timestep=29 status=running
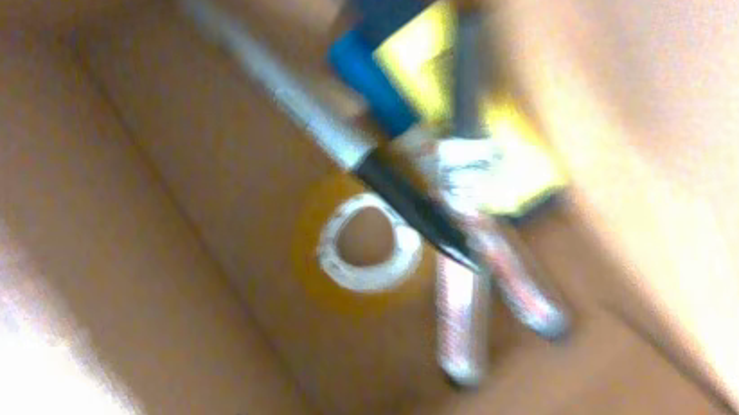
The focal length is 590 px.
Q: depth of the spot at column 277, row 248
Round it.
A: about 0.23 m
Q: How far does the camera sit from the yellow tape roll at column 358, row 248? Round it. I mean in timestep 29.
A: about 0.23 m
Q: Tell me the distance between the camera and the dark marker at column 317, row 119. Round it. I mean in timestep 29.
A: about 0.22 m
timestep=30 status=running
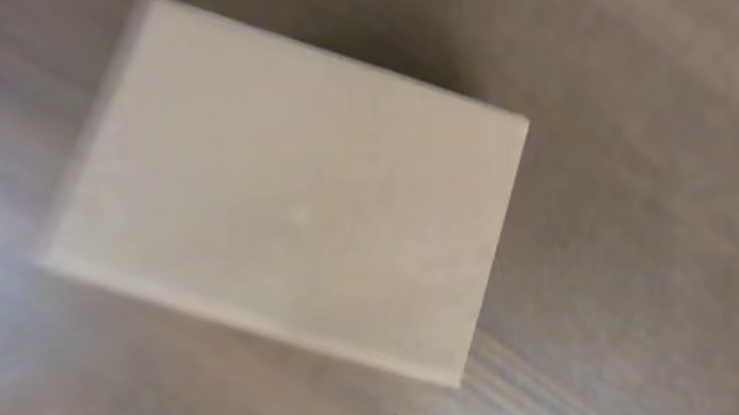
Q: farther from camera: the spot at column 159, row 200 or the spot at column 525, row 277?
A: the spot at column 525, row 277
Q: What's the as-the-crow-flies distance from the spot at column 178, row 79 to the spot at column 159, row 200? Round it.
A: about 0.06 m
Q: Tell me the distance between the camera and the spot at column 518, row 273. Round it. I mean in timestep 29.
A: about 0.23 m
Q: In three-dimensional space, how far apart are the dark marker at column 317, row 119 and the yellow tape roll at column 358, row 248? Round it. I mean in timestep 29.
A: about 0.05 m
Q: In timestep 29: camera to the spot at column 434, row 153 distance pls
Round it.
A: about 0.22 m
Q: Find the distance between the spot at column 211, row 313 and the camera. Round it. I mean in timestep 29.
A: about 0.21 m
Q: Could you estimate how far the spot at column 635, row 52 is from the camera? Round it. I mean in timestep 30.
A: about 0.40 m
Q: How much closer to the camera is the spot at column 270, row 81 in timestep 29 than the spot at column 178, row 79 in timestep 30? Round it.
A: 0.08 m
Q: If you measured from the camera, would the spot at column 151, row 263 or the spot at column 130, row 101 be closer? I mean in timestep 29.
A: the spot at column 151, row 263
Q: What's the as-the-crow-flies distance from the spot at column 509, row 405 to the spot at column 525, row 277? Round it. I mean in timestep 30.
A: about 0.09 m
